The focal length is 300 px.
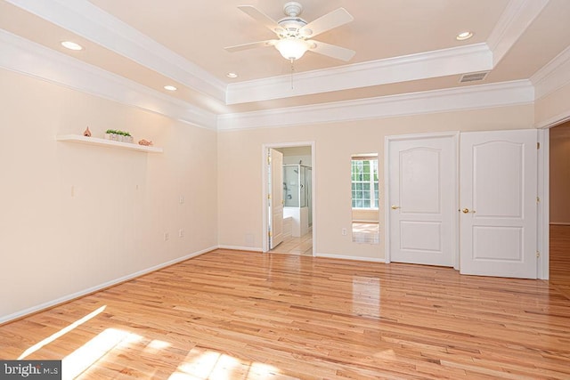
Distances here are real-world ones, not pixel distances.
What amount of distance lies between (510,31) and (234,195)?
4.73 meters

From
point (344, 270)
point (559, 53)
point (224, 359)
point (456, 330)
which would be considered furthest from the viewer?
point (344, 270)

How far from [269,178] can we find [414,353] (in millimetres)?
4022

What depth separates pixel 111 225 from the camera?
387cm

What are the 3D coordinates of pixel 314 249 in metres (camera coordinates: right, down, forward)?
(0.54, 1.08, 5.34)

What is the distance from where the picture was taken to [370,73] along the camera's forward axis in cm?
414

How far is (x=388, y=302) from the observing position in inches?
129

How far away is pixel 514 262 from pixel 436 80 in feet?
8.99

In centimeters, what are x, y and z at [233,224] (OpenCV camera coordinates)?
(-103, 70, 595)

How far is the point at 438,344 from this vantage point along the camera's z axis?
240cm

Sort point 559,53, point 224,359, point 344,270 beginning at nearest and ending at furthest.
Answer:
1. point 224,359
2. point 559,53
3. point 344,270

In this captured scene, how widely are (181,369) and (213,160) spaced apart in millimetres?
4278

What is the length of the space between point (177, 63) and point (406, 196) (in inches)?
156

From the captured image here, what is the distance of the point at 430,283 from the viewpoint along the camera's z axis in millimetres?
3904

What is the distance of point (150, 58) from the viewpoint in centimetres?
354

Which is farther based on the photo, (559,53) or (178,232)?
(178,232)

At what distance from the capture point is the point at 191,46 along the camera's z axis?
360cm

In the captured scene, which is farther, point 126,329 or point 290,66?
point 290,66

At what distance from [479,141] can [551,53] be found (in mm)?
1277

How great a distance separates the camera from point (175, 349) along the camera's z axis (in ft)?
7.76

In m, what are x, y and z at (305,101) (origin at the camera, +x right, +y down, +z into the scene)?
(0.35, -1.48, 4.95)

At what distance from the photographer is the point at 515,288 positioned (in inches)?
145

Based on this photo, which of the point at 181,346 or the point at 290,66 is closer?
the point at 181,346
